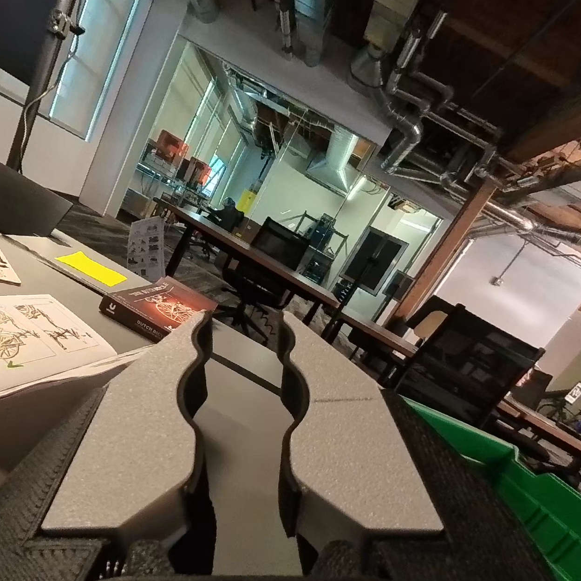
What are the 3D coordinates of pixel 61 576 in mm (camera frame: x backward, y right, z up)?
(-46, -35, -44)

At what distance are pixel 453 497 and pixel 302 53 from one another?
554.5cm

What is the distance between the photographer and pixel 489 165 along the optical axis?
4.98 m

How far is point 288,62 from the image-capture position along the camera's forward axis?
16.461 feet

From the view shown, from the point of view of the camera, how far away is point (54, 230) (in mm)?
568

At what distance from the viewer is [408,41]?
3823 millimetres

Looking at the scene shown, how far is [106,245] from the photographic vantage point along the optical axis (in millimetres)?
3657

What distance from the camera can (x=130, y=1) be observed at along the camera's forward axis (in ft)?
15.52

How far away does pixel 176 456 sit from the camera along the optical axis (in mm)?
70

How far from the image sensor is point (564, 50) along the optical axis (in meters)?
3.88

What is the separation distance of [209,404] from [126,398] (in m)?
0.26

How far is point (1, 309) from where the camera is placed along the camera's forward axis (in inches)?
9.96

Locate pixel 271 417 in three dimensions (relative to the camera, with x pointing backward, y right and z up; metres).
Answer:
(-0.370, -0.025, -0.136)

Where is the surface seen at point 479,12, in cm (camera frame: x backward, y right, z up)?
(-383.0, 150.6, 224.7)
